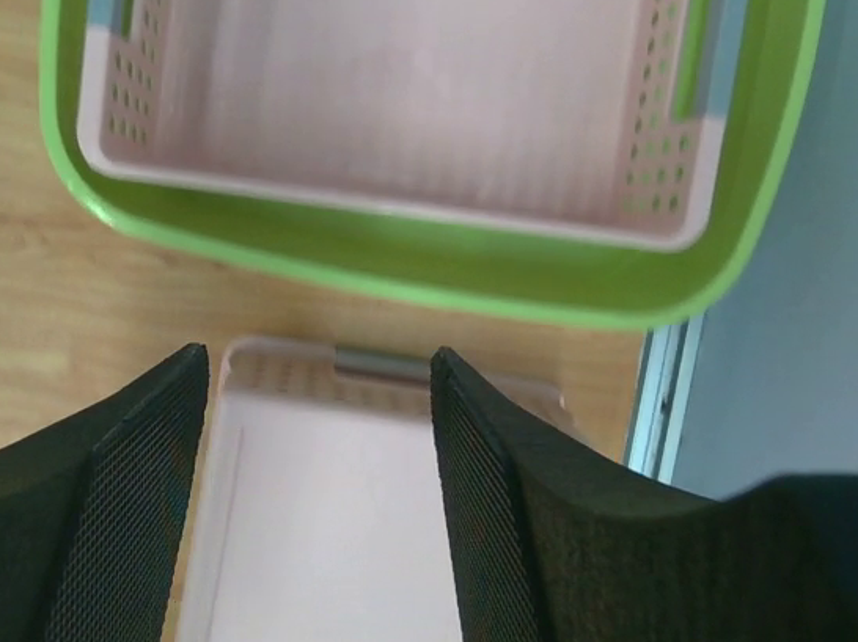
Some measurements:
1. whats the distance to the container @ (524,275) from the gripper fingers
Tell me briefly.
About 23.8 cm.
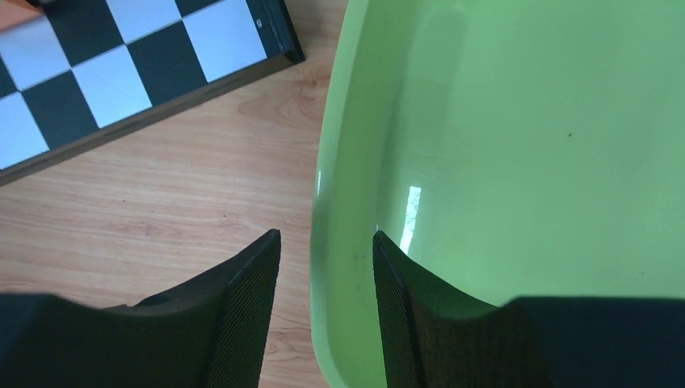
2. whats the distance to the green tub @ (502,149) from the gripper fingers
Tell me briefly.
About 13.9 cm.
